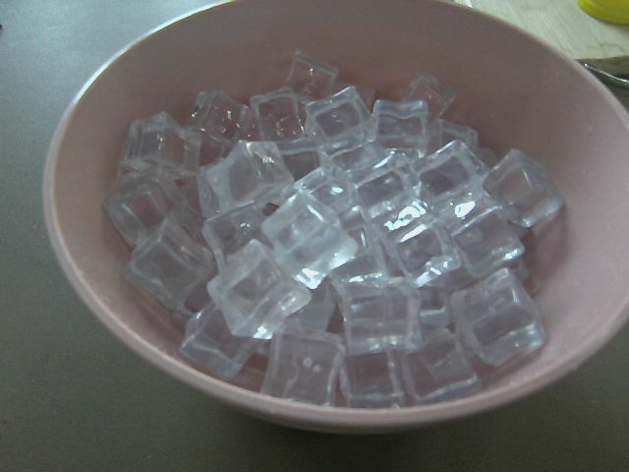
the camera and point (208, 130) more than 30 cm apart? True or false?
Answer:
false
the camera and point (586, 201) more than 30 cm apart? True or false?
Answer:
false
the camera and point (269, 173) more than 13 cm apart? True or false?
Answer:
true
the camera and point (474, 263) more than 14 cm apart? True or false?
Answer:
true
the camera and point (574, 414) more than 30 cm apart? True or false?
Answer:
false
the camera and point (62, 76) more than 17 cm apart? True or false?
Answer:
true
